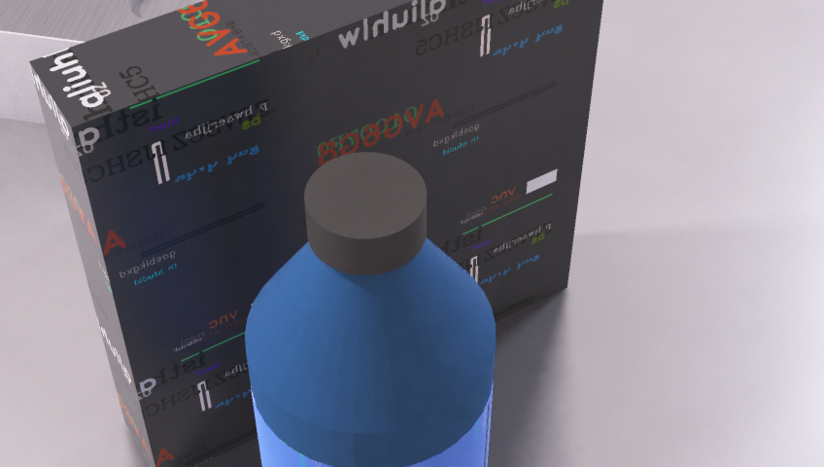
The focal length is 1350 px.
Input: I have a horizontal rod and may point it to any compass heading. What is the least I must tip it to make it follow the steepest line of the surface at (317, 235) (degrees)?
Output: 90
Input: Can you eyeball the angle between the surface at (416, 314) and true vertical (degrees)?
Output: 32
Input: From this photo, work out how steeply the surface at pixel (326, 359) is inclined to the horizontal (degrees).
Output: 58
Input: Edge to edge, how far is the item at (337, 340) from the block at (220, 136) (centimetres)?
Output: 3.0
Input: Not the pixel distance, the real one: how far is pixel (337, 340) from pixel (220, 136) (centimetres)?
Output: 7.8
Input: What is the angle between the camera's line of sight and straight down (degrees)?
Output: 43
